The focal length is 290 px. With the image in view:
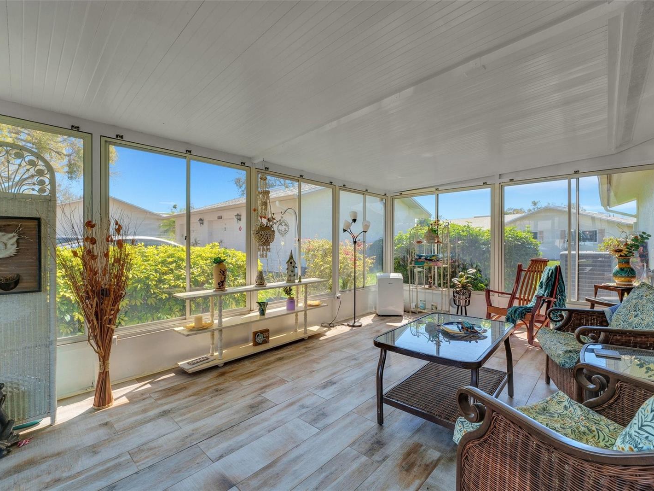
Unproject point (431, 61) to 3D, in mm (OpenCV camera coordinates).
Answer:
(706, -1244, 1961)

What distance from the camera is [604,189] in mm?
4218

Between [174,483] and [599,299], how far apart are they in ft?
16.3

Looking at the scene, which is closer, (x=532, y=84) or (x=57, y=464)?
(x=57, y=464)

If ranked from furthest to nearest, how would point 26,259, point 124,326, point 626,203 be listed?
point 626,203 → point 124,326 → point 26,259

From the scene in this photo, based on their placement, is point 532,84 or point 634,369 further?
point 532,84

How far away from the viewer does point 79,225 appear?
2.78 m

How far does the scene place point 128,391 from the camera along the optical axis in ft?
9.13

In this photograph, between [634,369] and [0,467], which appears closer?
[634,369]

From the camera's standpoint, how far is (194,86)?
7.37ft

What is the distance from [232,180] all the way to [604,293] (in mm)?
5665

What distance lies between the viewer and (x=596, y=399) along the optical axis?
153 cm

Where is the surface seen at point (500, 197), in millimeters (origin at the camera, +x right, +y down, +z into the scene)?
(3067, -849, 5099)

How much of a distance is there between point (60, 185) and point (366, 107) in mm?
2935

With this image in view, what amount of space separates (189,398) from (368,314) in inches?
153

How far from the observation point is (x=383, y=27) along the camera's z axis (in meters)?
1.63

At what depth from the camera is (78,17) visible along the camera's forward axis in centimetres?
155

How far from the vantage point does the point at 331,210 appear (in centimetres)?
542

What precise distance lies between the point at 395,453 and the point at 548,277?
321 centimetres

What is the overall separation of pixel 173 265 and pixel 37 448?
5.92 ft

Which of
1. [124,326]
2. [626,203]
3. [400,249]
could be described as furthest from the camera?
[400,249]

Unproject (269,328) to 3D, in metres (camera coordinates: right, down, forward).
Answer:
(-0.84, 1.20, 4.20)

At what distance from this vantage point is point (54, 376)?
235 cm
